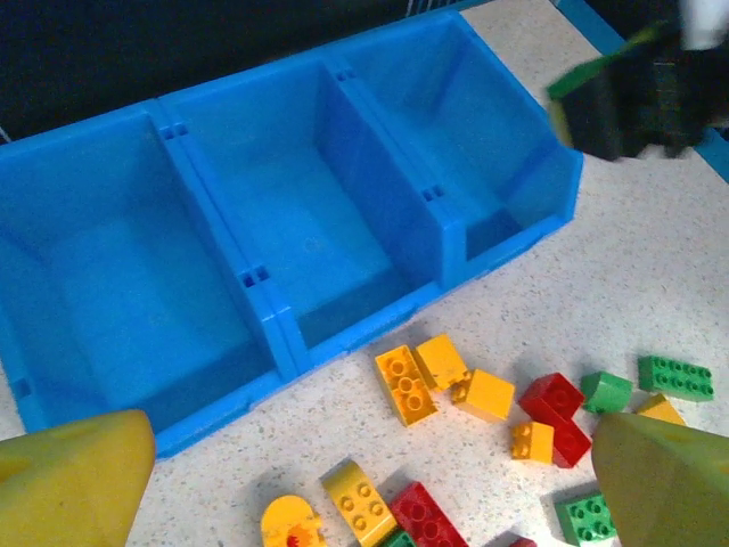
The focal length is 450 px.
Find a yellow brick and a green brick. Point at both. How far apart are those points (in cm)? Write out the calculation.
Yellow brick: pixel (484, 396), depth ≈ 37.8 cm
Green brick: pixel (681, 381), depth ≈ 42.3 cm
Gap across the image ≈ 20.3 cm
Depth gap = 42.3 − 37.8 = 4.5 cm
Straight-line distance = √(gap across the image² + depth gap²) = √(20.3² + 4.5²) = 20.8 cm
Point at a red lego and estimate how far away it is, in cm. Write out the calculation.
Pixel: (550, 401)
Edges: (534, 418), (569, 383)
Span in the image = √((569 − 534)² + (418 − 383)²) = 49 px
True span ≈ 4.5 cm
Depth = focal length × true span ÷ span in the image = 450 × 4.5 ÷ 49 = 41.3 cm
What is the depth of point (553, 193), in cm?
42.5
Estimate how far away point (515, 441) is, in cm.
38.8
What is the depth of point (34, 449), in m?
0.072
